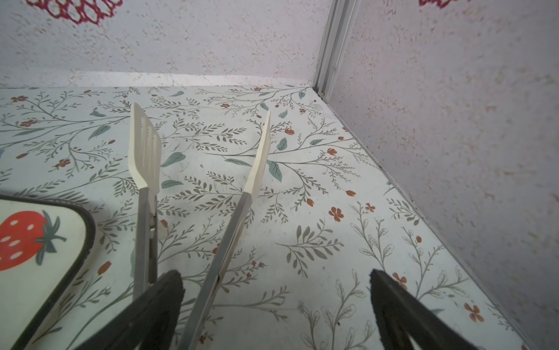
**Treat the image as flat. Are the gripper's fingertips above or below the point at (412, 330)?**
above

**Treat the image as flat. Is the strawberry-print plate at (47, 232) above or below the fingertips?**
above

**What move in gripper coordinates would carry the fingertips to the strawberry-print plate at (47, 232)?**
19.6 cm to the left, 3.3 cm down, 6.7 cm forward

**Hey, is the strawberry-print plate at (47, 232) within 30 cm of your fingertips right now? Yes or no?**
yes

